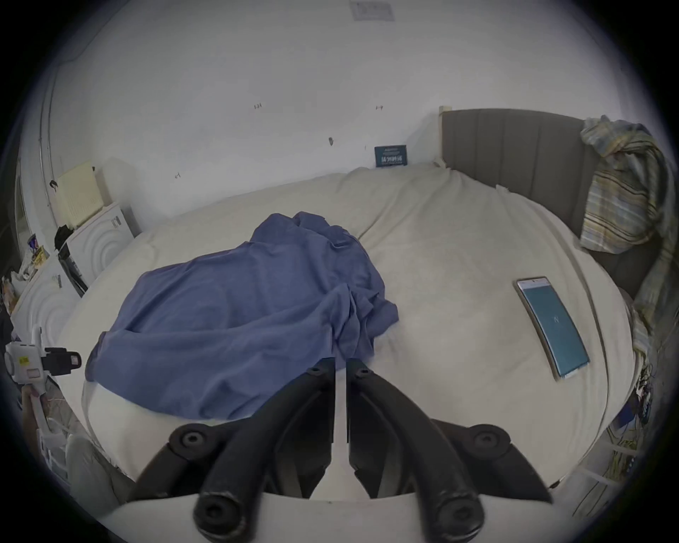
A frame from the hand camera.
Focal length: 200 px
[request] closer one? the spot at pixel (413, 327) / the spot at pixel (216, 288)
1) the spot at pixel (216, 288) 2) the spot at pixel (413, 327)
[reply] 2)
[request] distance camera the spot at pixel (407, 302)
1) 0.245 metres 2) 0.398 metres 3) 0.093 metres 4) 0.151 metres
[reply] 1)
[request] Kindly provide the distance between the spot at pixel (217, 279) and the spot at pixel (407, 302).
1) 0.239 metres 2) 0.336 metres
[reply] 2)
[request] which is deeper the spot at pixel (217, 279) or the spot at pixel (381, 215)
1) the spot at pixel (217, 279) 2) the spot at pixel (381, 215)
[reply] 2)
